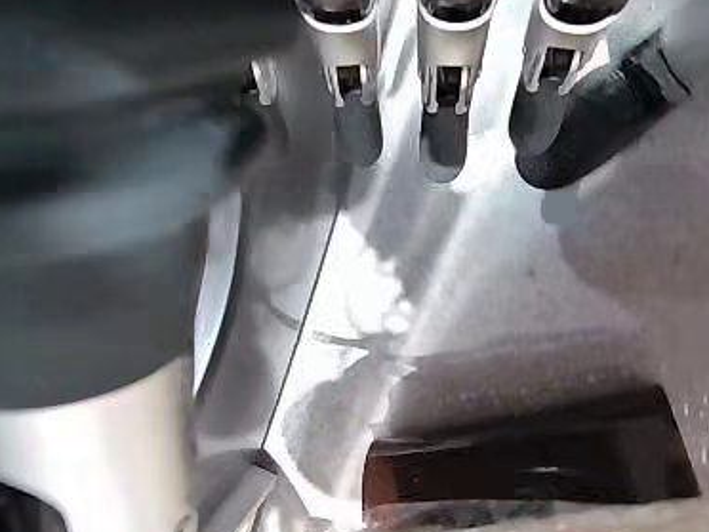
Query: Calculate the distance from the spot at 4,414 to the spot at 366,300. Use centimetres.
Result: 53.2 cm
Query: Please tell me the depth of the spot at 366,300 as seen from the camera. Use centimetres.
Result: 60.2 cm
Query: Can you measure the spot at 313,389 to the spot at 546,109 (centimetres)?
Result: 51.7 cm
Query: What's the range from the camera to the spot at 61,20 (centimetres)?
Result: 5.4 cm
Query: Quick one: depth of the spot at 313,389 (centimetres)?
Result: 63.6 cm
